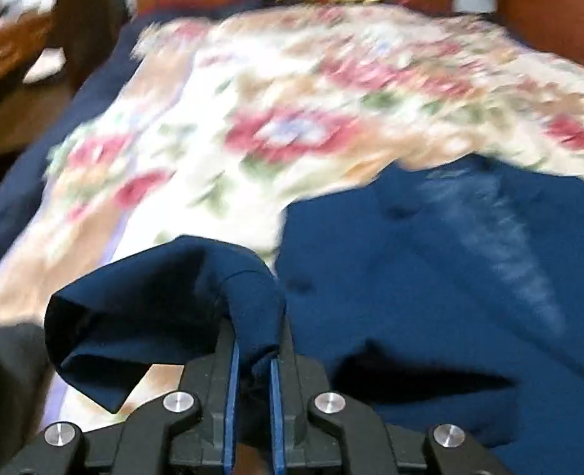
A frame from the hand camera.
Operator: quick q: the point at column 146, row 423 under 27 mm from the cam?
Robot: No
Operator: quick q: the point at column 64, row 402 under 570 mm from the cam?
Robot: Yes
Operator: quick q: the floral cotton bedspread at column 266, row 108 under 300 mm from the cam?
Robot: No
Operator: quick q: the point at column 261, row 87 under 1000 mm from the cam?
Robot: Yes
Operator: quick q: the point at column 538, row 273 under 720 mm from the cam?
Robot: Yes
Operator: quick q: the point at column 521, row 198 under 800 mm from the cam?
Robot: Yes
